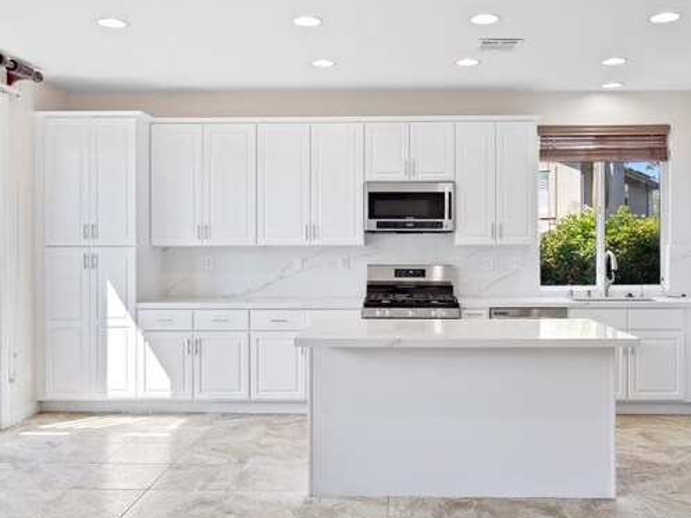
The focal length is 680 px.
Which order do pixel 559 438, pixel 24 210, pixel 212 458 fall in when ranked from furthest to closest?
pixel 24 210
pixel 212 458
pixel 559 438

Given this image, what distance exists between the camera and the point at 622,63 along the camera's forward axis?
455 cm

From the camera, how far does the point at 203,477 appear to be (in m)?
3.82

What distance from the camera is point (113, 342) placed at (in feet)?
17.1

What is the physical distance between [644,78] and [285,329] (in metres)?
3.28

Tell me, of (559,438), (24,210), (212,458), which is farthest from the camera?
(24,210)

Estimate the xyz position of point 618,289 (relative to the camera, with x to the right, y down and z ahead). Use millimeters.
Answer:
(2272, 255, 5597)

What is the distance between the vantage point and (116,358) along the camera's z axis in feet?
17.1

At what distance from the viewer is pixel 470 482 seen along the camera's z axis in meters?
3.39

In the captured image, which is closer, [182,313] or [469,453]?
[469,453]

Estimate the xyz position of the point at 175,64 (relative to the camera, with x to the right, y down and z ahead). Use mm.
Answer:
(-1166, -1342, 4746)

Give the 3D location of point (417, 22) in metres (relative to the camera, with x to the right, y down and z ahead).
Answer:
(0.40, -1.32, 3.76)

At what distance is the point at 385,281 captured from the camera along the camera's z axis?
18.3 feet

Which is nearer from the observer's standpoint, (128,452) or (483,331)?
(483,331)

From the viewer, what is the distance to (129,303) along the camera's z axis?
5.19 meters

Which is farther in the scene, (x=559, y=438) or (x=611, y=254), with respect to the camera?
(x=611, y=254)

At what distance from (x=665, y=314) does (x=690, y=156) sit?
1404mm

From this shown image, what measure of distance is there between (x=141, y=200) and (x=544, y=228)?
3.26m

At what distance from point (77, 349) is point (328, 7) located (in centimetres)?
323

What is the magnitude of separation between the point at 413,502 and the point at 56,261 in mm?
3313

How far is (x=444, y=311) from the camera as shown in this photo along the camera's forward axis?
4.99 m

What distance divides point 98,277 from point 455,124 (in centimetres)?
294

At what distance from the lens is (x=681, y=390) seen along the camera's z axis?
16.4ft
